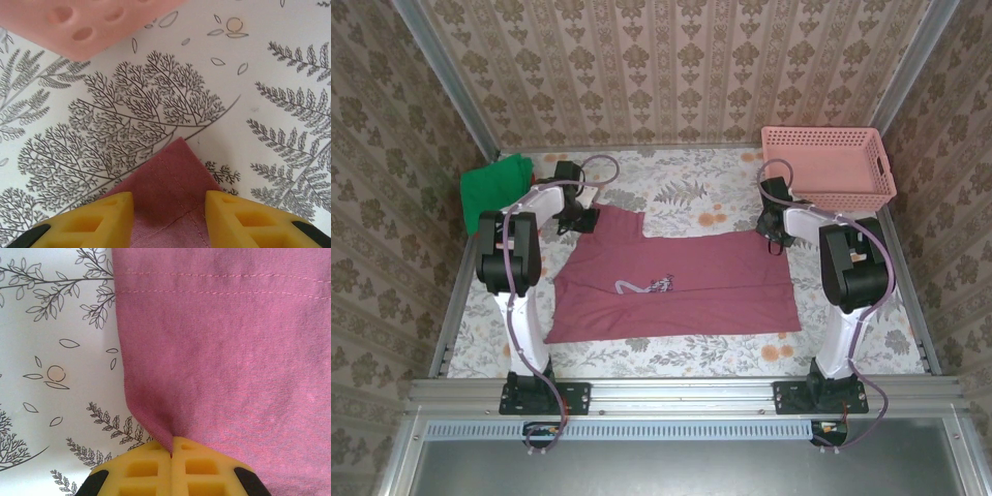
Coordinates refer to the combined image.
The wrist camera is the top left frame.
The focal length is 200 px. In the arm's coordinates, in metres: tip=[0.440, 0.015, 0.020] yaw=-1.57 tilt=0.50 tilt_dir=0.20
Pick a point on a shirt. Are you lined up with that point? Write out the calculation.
Shirt: at (173, 181)
Spot straight below the gripper: (170, 197)
Gap right in the picture ≈ 0.002 m
Gap up in the picture ≈ 0.008 m
Picture right, in the arm's axes = (cos(yaw), sin(yaw)) = (cos(-1.57), sin(-1.57)) = (0.001, -1.000)
Picture up, in the arm's axes = (-sin(yaw), cos(yaw)) = (1.000, 0.001)
Move = gap right · picture right + gap up · picture up = 0.002 · (0.001, -1.000) + 0.008 · (1.000, 0.001) = (0.008, -0.002) m
New position = tip + move = (0.440, 0.015) + (0.008, -0.002) = (0.448, 0.013) m
Length of the move = √(0.008² + (-0.002)²) = 0.008 m
Lined up (within 0.02 m)? 0.008 < 0.02, so yes
